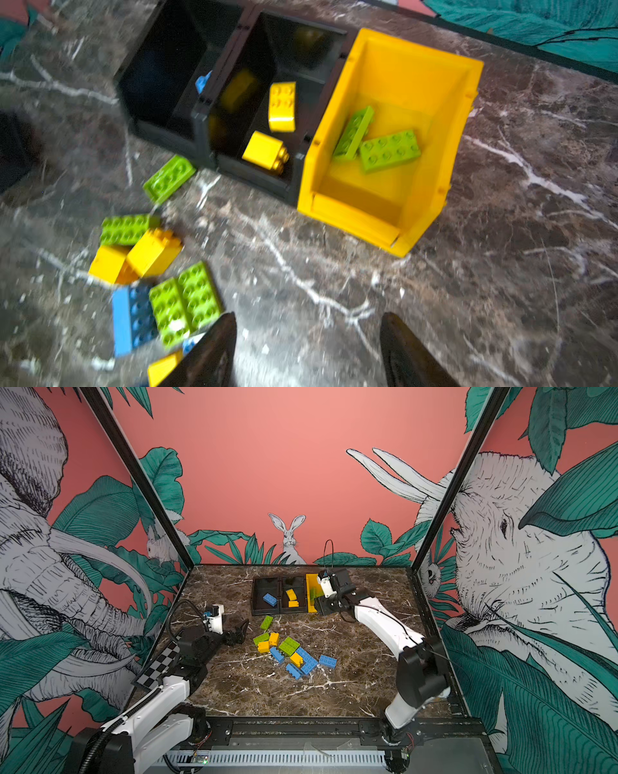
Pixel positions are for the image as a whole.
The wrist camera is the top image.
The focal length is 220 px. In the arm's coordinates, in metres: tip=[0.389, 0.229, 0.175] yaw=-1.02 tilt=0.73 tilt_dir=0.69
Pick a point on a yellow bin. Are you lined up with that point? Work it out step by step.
Yellow bin: pixel (444, 134)
Where the gripper would land if lowered straight down: (322, 285)
Offset right in the image ≈ 0.122 m
Offset up in the image ≈ 0.133 m
Image right, in the arm's axes = (cos(yaw), sin(yaw)) = (cos(-1.02), sin(-1.02)) = (0.523, -0.852)
Image up, in the arm's axes = (-sin(yaw), cos(yaw)) = (0.852, 0.523)
Move = offset right · image right + offset up · image up = 0.122 · (0.523, -0.852) + 0.133 · (0.852, 0.523) = (0.177, -0.034) m
Target = tip + move = (0.389, 0.229) + (0.177, -0.034) = (0.566, 0.195) m
Length of the move = √(0.177² + (-0.034)²) = 0.180 m
Lined up (within 0.02 m)? 0.180 ≥ 0.02, so no
